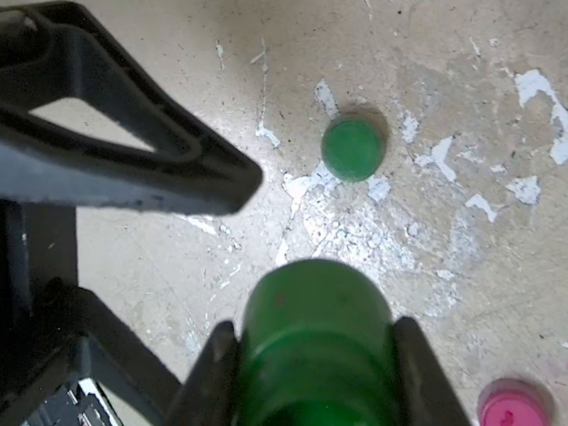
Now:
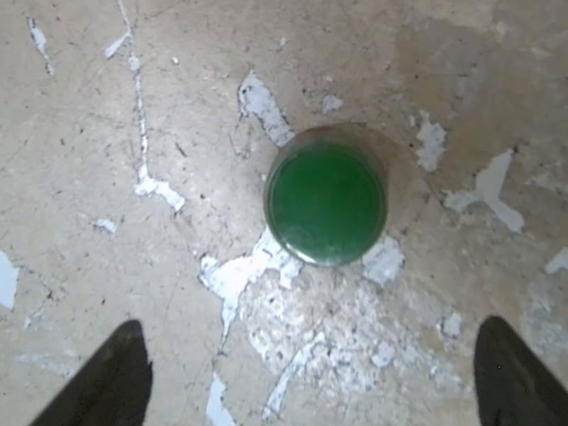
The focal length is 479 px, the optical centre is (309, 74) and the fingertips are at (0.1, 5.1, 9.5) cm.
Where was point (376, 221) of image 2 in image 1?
[376, 161]
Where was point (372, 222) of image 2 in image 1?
[374, 161]
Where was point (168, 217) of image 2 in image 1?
[270, 150]
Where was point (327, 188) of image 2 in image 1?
[353, 140]
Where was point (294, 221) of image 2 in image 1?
[334, 156]
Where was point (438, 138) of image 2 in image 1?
[414, 125]
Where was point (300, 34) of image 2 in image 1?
[349, 63]
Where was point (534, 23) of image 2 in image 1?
[467, 72]
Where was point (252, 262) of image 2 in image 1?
[310, 180]
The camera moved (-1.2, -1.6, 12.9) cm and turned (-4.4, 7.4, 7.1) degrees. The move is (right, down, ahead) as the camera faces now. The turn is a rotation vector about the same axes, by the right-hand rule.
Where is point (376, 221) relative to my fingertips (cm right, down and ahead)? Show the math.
Match in image 1: (376, 161)
Lens distortion: small
Without the rotation = (376, 161) rotated by (4.4, -7.4, -7.1) degrees = (321, 118)
Disparity in y = 118 − 221 = -103 px
Pixels from centre = 118 − 74 = 44 px
Depth = (focal length × move down − pixels from centre × move ahead) ÷ disparity = (479 × (-1.6) − 44 × 12.9) ÷ (-103) = (-766.4 − 567.6) ÷ (-103) = -1334 ÷ (-103) = 13.0 cm
Right of the camera ≈ 1.8 cm
Down from the camera ≈ 3.7 cm
Offset = (right, down, depth) − fingertips = (1.8, 3.7, 13.0) − (0.1, 5.1, 9.5) = (1.7, -1.4, 3.5) cm
Between the fingers? no
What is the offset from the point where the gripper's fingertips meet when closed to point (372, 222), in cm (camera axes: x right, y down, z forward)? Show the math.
Match in image 1: (374, 161)
Lens distortion: small
Without the rotation = (374, 161) rotated by (4.4, -7.4, -7.1) degrees = (319, 118)
Disparity in y = 118 − 222 = -104 px
Pixels from centre = 118 − 74 = 44 px
Depth = (focal length × move down − pixels from centre × move ahead) ÷ disparity = (479 × (-1.6) − 44 × 12.9) ÷ (-104) = (-766.4 − 567.6) ÷ (-104) = -1334 ÷ (-104) = 12.8 cm
Right of the camera ≈ 1.7 cm
Down from the camera ≈ 3.7 cm
Offset = (right, down, depth) − fingertips = (1.7, 3.7, 12.8) − (0.1, 5.1, 9.5) = (1.6, -1.4, 3.3) cm
Between the fingers? no
